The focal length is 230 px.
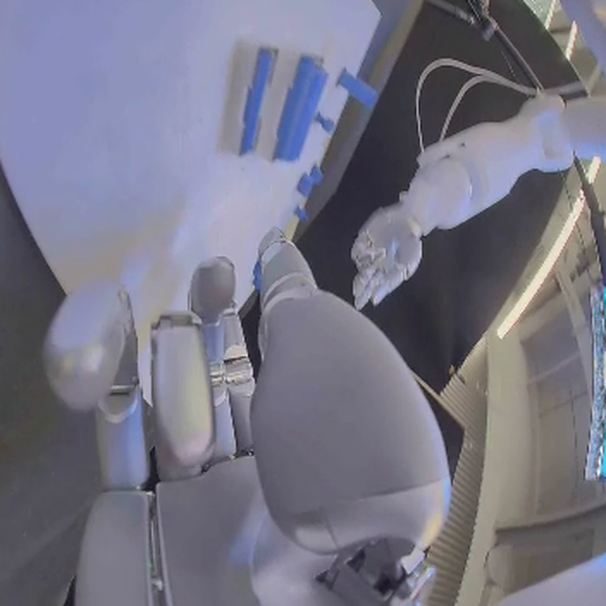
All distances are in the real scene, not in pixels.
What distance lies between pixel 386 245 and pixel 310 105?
0.966ft

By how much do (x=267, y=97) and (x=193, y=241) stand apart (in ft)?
0.306

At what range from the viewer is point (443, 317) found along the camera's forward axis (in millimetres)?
1039

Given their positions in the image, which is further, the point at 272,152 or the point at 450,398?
the point at 450,398

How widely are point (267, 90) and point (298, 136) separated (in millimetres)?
41

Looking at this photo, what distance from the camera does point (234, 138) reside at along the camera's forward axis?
121 millimetres

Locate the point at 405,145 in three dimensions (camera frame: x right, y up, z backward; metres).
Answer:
(0.331, 0.398, -0.650)

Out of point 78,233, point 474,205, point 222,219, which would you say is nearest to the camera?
point 78,233

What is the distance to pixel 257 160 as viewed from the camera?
17.9 cm

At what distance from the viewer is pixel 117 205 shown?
7.8cm

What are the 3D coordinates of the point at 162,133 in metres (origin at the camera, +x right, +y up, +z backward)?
(-0.059, 0.061, -0.081)

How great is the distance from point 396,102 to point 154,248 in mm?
756

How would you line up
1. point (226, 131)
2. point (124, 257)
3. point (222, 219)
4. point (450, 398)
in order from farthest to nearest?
point (450, 398), point (222, 219), point (226, 131), point (124, 257)

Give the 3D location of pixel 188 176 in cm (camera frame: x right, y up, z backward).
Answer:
(-6.2, 5.7, -11.3)

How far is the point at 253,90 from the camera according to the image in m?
0.102

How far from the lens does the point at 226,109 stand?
0.109m

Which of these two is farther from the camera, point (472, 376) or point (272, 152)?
point (472, 376)

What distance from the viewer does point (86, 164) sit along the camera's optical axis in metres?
0.055

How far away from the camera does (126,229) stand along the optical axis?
0.089 m

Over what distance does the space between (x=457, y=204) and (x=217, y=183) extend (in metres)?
0.352

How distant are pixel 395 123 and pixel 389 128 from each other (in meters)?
0.021

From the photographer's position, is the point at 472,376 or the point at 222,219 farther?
the point at 472,376

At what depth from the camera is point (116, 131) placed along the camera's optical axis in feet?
0.196
